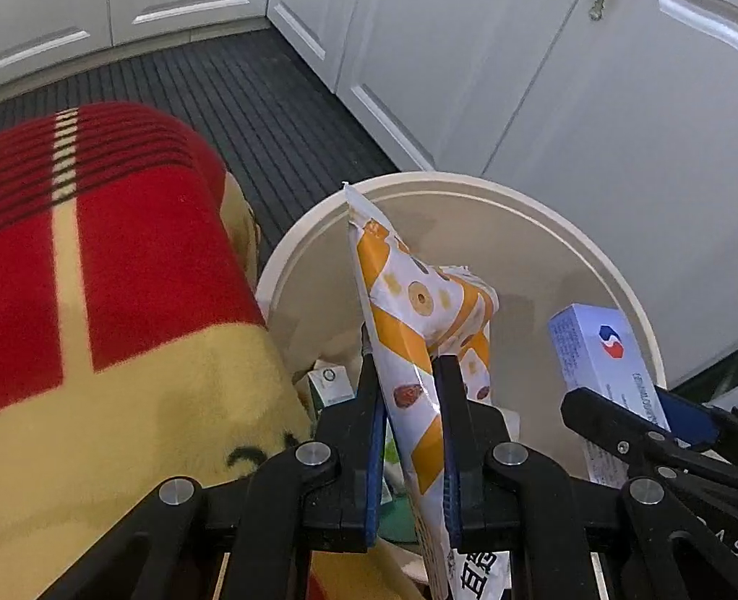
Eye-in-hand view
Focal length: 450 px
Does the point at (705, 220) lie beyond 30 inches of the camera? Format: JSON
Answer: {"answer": false}
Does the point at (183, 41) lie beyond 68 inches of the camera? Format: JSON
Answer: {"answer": false}
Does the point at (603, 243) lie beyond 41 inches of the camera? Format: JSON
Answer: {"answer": false}
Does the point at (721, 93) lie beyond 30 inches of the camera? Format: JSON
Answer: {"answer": false}
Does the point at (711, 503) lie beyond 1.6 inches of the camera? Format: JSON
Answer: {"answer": true}
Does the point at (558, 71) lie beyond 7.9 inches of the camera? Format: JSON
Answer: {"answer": true}
